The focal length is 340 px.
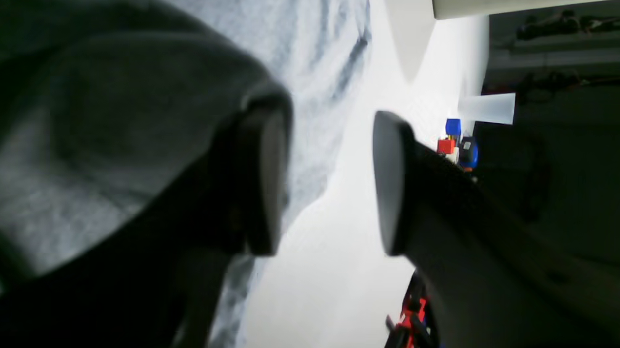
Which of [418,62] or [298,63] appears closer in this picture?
[298,63]

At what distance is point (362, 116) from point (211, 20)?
24.2 cm

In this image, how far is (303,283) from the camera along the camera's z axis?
0.331 meters

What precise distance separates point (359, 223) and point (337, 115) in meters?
0.160

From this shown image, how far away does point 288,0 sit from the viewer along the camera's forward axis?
0.825 feet

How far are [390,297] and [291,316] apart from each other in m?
0.324

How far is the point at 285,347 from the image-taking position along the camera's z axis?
1.039 feet

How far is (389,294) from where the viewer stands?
588 millimetres

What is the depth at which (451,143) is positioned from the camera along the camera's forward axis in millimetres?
817

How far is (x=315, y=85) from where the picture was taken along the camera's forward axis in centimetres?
30.1

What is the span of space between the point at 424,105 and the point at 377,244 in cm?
30.8

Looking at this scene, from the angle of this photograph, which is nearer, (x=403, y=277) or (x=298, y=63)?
(x=298, y=63)

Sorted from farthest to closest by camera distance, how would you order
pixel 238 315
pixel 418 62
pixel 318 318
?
pixel 418 62, pixel 318 318, pixel 238 315

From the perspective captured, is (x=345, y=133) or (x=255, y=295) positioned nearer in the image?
(x=255, y=295)

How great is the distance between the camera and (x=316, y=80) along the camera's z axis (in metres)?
0.302

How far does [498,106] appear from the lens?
0.948 meters

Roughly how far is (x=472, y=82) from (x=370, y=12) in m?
0.982

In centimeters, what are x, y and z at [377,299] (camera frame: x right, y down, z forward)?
(10.7, 19.5, 53.1)

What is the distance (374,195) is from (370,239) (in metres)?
0.063

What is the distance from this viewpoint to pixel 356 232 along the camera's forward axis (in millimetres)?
433

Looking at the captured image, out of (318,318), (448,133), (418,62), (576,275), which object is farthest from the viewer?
(448,133)

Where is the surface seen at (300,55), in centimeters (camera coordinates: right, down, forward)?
(-0.8, -9.7, 27.3)

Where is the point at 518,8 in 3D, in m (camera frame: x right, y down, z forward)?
(0.380, -0.302, 0.582)
